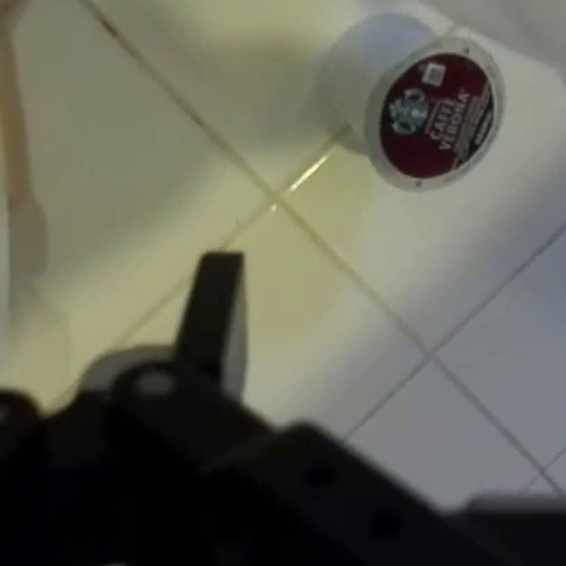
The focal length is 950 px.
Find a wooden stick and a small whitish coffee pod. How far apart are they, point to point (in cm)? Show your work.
Wooden stick: pixel (8, 96), depth ≈ 27.9 cm
Small whitish coffee pod: pixel (412, 83), depth ≈ 28.5 cm
Offset in the image plane ≈ 11.9 cm
Depth offset = 28.5 − 27.9 = 0.6 cm
Straight-line distance = √(offset in the image plane² + depth offset²) = √(11.9² + 0.6²) = 11.9 cm
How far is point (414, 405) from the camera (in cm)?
40.7
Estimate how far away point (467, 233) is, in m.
0.378
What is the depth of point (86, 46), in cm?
28.3
